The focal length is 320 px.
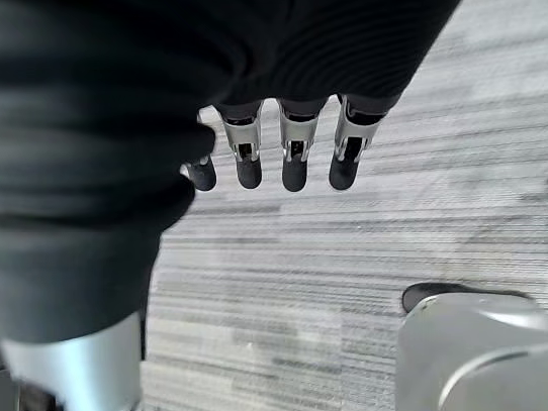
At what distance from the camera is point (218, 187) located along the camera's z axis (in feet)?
2.394

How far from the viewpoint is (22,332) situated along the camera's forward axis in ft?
0.169

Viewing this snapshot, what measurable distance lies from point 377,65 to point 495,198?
527mm

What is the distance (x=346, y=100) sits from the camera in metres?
0.126

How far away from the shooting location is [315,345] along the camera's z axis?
0.593 m

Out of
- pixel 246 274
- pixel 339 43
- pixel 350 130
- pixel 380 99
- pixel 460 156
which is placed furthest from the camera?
pixel 246 274

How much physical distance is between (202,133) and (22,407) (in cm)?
6.5

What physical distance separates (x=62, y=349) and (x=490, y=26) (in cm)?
69.4

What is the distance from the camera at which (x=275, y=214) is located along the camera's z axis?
2.167ft

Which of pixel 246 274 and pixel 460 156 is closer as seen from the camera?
pixel 460 156

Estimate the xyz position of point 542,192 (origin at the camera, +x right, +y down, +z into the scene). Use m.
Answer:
(0.396, -0.018, 0.484)

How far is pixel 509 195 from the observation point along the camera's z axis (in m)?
0.500

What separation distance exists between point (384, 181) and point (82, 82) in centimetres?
57.8

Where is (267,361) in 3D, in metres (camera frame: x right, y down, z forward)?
(-0.014, 0.319, 0.631)

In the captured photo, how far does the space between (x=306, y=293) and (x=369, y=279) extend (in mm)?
123

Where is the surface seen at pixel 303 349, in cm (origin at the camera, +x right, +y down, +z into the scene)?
(5.7, 28.1, 60.1)

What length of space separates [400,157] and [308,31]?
54.7 centimetres

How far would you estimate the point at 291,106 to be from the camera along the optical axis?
14.3 cm

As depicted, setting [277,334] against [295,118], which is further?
[277,334]

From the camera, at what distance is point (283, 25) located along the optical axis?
66 mm

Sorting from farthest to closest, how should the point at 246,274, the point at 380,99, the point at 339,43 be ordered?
the point at 246,274 > the point at 380,99 > the point at 339,43

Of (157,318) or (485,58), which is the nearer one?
(485,58)

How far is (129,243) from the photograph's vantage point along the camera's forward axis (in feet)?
0.190
